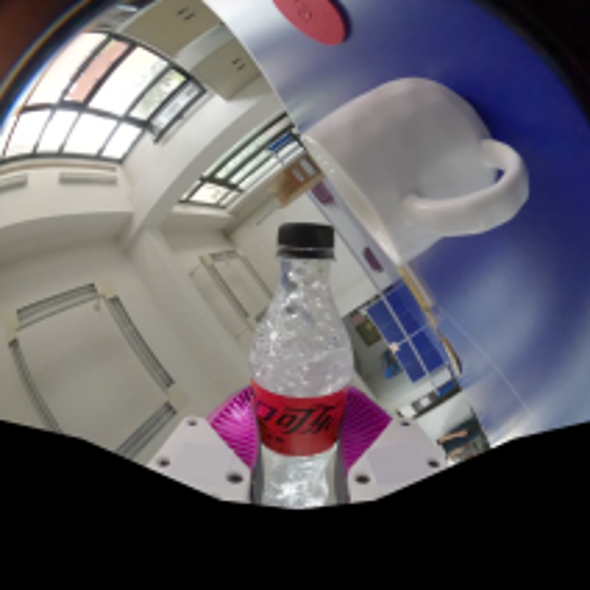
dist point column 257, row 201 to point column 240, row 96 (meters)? 4.250 meters
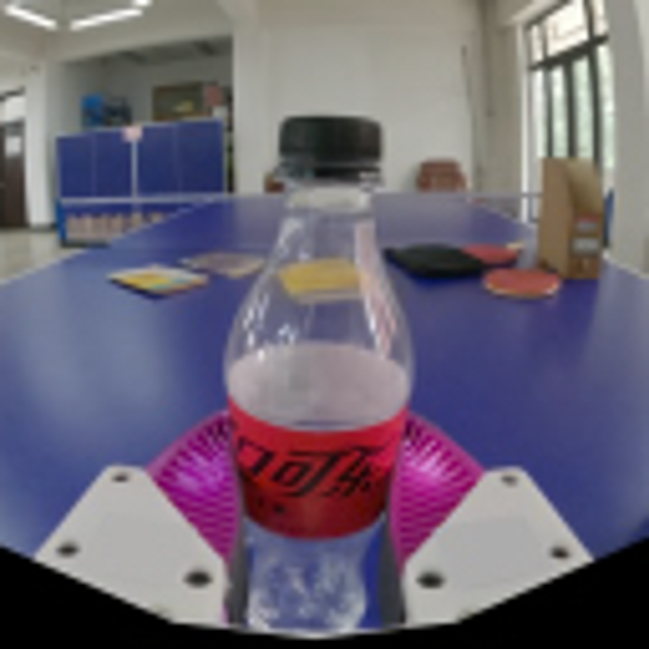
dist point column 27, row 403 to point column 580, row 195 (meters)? 1.040 meters
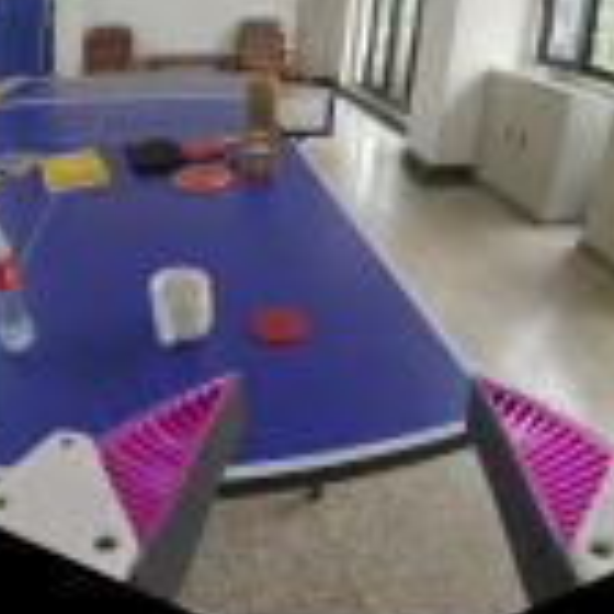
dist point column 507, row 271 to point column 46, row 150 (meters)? 2.331 meters
